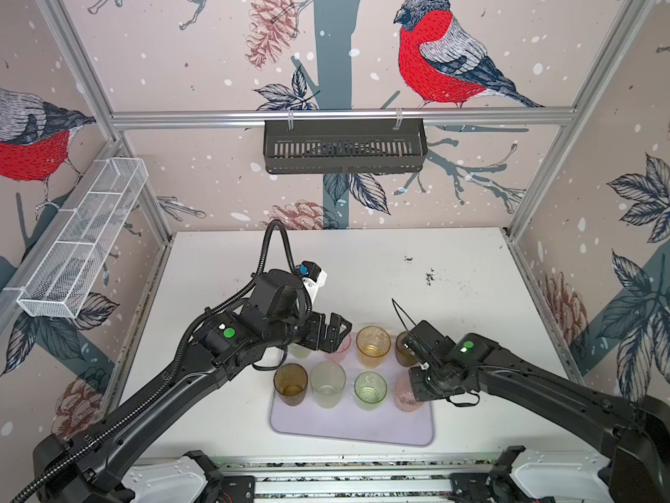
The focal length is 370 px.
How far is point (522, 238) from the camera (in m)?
1.245
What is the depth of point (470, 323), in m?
1.007
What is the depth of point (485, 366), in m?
0.556
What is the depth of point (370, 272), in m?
1.121
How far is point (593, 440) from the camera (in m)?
0.448
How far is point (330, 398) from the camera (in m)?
0.865
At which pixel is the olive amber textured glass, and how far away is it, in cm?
(291, 382), 85.4 cm
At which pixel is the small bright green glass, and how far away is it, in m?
(370, 388), 0.874 m
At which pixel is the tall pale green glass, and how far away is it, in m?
(327, 378), 0.816 m
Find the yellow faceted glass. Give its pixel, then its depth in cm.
(371, 344), 94.1 cm
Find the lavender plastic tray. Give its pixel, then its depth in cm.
(348, 395), 87.8 cm
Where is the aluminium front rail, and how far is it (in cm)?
(326, 478), 77.8 cm
